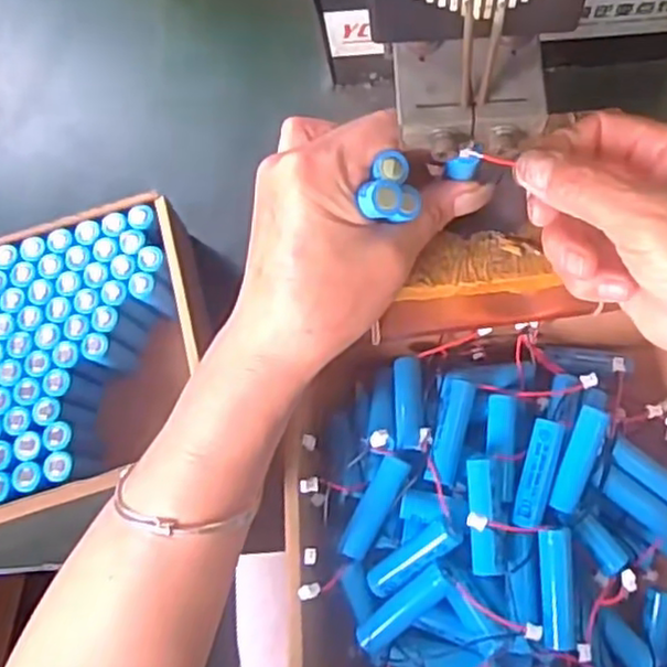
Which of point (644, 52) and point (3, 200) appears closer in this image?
point (644, 52)

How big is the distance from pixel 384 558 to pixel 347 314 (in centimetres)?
13.2

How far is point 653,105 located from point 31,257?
382 millimetres

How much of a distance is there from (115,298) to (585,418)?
244mm

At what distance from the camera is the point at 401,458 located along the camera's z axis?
34.5cm

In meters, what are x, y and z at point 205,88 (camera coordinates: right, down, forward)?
(-0.084, -0.164, 0.486)

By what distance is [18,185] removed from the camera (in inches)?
18.85

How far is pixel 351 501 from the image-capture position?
0.357m

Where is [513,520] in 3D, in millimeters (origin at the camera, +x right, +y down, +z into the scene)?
(81, 83, 331)

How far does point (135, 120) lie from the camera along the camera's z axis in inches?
18.98

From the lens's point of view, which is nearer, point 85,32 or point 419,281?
point 419,281

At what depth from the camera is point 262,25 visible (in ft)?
1.598

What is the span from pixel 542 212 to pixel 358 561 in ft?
0.585

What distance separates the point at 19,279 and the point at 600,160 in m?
0.297

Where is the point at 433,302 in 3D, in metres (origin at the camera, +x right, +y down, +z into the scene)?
(0.047, -0.015, 0.336)

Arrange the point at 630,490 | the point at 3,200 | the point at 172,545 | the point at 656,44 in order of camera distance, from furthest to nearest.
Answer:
1. the point at 3,200
2. the point at 656,44
3. the point at 630,490
4. the point at 172,545

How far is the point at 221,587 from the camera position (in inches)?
13.30

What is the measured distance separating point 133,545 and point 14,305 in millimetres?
156

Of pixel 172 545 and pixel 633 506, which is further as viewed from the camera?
pixel 633 506

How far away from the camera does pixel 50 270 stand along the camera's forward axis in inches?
15.79

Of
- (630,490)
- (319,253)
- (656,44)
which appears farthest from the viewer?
(656,44)

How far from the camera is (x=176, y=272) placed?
0.387 meters

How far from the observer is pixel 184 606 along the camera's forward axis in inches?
12.58
